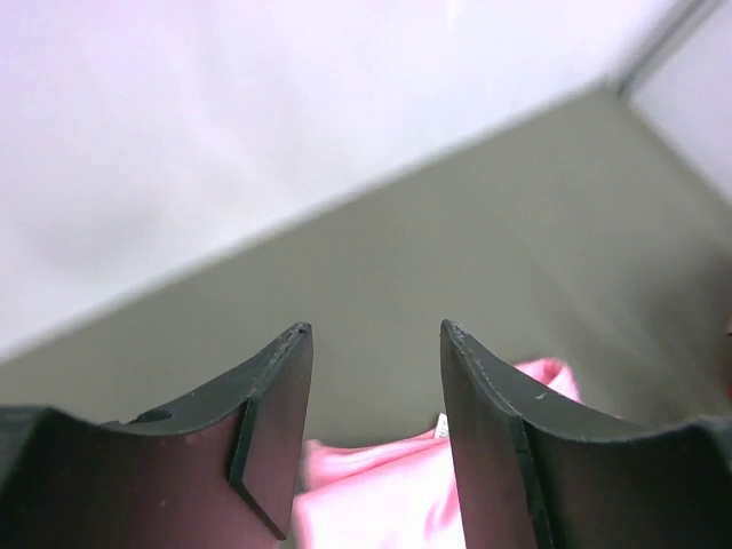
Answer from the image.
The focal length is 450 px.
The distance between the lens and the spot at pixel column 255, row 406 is 8 cm.
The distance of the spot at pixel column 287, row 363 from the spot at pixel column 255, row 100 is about 16 cm.
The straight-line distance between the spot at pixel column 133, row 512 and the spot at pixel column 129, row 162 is 20 cm.
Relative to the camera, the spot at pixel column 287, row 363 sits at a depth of 11 cm.
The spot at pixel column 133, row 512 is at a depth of 5 cm.
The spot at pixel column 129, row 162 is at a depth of 21 cm.
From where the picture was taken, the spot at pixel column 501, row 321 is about 36 cm away.
